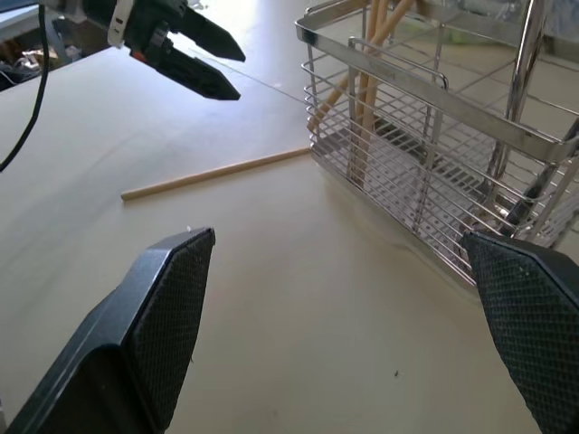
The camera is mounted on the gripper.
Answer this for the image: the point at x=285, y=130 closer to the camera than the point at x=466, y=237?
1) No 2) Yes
1) No

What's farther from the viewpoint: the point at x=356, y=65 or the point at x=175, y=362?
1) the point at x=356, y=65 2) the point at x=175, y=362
1) the point at x=356, y=65

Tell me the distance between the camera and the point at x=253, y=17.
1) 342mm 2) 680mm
2) 680mm

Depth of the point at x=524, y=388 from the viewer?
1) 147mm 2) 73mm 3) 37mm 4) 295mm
2) 73mm

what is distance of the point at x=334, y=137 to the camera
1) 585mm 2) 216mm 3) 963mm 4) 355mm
4) 355mm

